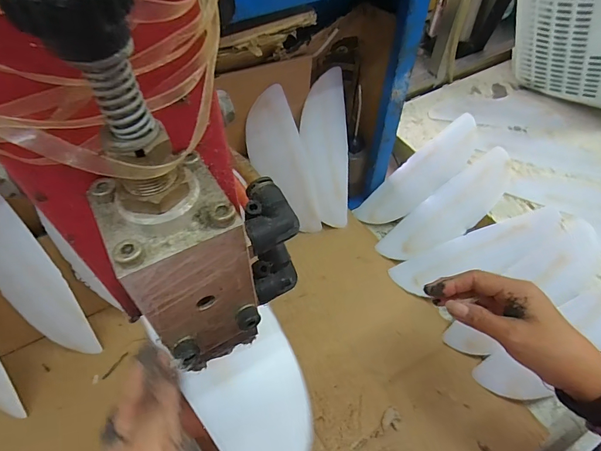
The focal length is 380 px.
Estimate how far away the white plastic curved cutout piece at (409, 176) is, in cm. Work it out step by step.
Endpoints: (358, 220), (476, 123)
True span ≈ 23.1 cm
Span in the image = √((476 − 358)² + (220 − 123)²) = 153 px
Depth = focal length × true span ÷ span in the image = 380 × 23.1 ÷ 153 = 57.4 cm
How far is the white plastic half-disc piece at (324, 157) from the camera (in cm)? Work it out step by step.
Endpoints: (328, 70), (339, 228)
True span ≈ 21.9 cm
Span in the image = √((339 − 328)² + (228 − 70)²) = 158 px
Depth = focal length × true span ÷ span in the image = 380 × 21.9 ÷ 158 = 52.7 cm
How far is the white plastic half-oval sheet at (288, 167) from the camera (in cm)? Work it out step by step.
Endpoints: (269, 86), (310, 233)
True span ≈ 20.3 cm
Span in the image = √((310 − 269)² + (233 − 86)²) = 153 px
Depth = focal length × true span ÷ span in the image = 380 × 20.3 ÷ 153 = 50.4 cm
